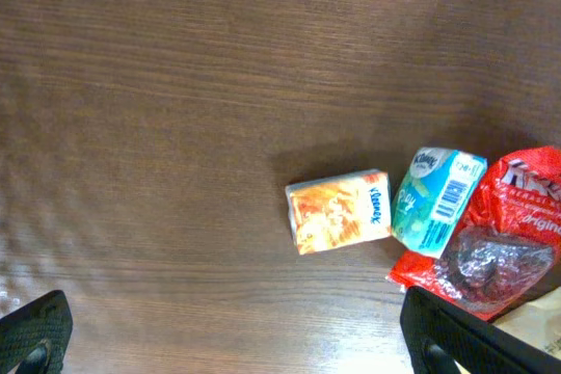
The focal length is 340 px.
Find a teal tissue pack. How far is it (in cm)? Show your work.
Pixel: (437, 197)
Edges: (405, 246), (457, 149)
Size in the image = √((457 − 405)² + (246 − 149)²) = 110 px
Actual size ≈ 7.6 cm
Depth = focal length × actual size ÷ size in the image = 340 × 7.6 ÷ 110 = 23.5 cm
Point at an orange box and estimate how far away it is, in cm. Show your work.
Pixel: (340, 211)
Edges: (289, 221), (389, 202)
Size in the image = √((389 − 289)² + (221 − 202)²) = 102 px
Actual size ≈ 7.8 cm
Depth = focal length × actual size ÷ size in the image = 340 × 7.8 ÷ 102 = 26.0 cm
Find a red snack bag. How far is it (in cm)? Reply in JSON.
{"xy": [502, 234], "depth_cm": 25.5}
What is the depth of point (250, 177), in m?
0.28
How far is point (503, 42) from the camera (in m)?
0.26
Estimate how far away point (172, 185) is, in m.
0.28
